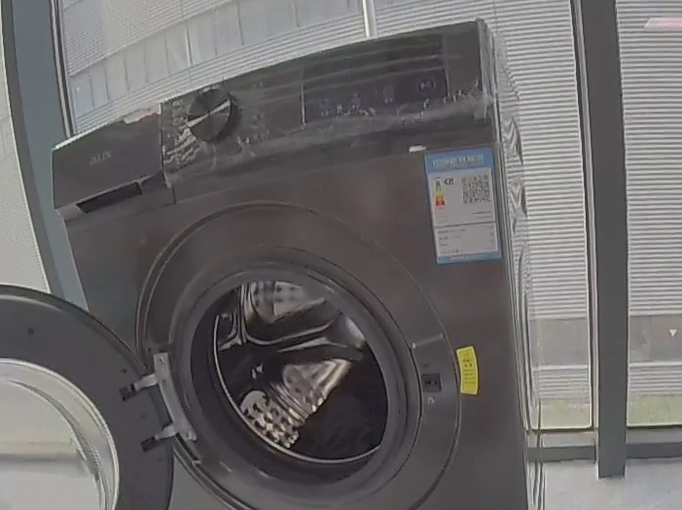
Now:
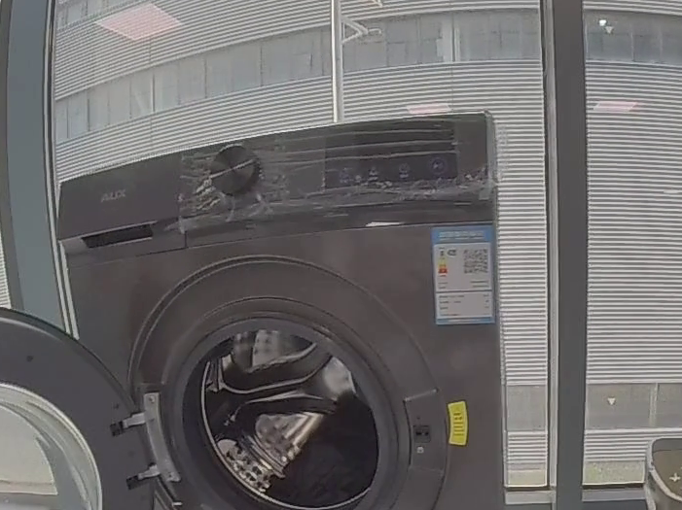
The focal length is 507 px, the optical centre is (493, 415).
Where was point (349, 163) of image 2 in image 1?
[329, 93]
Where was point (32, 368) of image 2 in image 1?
[35, 341]
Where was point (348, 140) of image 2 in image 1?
[326, 68]
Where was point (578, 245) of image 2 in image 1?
[613, 171]
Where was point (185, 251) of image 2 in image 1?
[175, 206]
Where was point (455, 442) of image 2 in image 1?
[466, 390]
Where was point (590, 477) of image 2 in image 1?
[638, 416]
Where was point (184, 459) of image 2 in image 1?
[198, 418]
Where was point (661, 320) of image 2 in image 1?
out of view
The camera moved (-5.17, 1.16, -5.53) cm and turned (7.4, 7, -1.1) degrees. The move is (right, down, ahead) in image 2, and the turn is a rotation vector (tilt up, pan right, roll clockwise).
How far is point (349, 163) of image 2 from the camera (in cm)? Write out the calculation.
Same point in image 1: (329, 93)
Lens distortion: too large to triangulate
Depth: about 50.6 cm
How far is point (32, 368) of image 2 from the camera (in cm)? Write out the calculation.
Same point in image 1: (35, 341)
Lens distortion: too large to triangulate
Depth: about 45.5 cm
